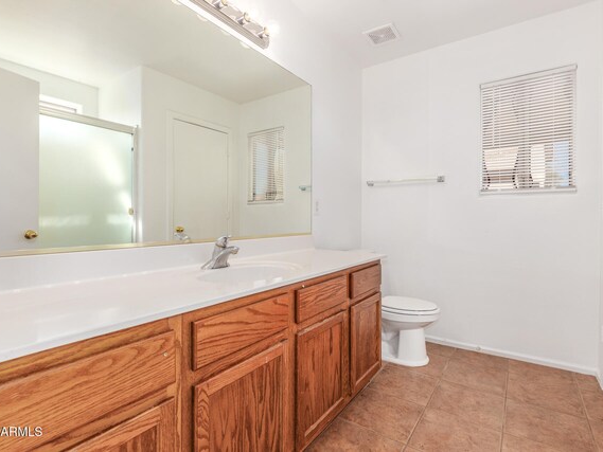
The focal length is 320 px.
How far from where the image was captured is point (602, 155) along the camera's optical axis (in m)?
1.96

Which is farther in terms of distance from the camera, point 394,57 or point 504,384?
point 394,57

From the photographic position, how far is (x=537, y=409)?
173 cm

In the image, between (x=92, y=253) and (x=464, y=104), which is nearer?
(x=92, y=253)

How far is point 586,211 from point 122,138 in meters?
2.73

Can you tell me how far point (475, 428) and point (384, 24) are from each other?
262cm

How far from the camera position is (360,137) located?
2974 mm

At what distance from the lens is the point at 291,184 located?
7.08ft

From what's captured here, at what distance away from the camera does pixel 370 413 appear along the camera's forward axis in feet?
5.64

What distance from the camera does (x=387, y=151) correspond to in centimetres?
286

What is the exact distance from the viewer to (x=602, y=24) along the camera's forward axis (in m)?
1.99

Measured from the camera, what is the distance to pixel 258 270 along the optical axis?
1.58 meters

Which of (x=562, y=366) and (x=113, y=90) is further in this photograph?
(x=562, y=366)

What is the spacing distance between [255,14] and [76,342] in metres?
1.89

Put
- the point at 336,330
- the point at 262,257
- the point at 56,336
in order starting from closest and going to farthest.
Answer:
1. the point at 56,336
2. the point at 336,330
3. the point at 262,257

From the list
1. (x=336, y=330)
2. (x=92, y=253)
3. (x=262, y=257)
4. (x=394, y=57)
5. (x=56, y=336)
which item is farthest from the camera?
(x=394, y=57)

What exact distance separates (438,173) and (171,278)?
222cm

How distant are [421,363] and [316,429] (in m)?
1.17

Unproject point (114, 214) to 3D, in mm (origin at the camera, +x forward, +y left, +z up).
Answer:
(1246, 725, 46)

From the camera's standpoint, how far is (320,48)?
2421mm

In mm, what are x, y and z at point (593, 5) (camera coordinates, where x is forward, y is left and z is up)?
(2040, -1910, 1439)

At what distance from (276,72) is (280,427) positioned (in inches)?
75.1

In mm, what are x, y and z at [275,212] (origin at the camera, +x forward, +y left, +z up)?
(2028, 167, 88)
